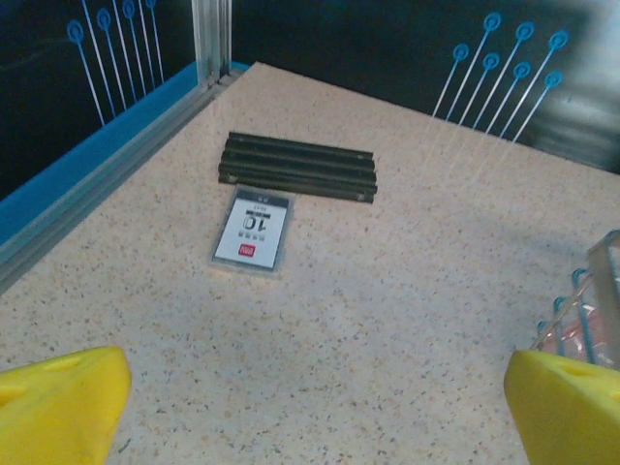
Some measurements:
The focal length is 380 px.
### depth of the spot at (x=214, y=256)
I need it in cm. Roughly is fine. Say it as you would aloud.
Twenty-nine centimetres.

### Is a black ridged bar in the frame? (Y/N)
Y.

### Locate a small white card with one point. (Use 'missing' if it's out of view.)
(x=253, y=232)

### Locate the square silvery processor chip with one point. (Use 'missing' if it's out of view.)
missing

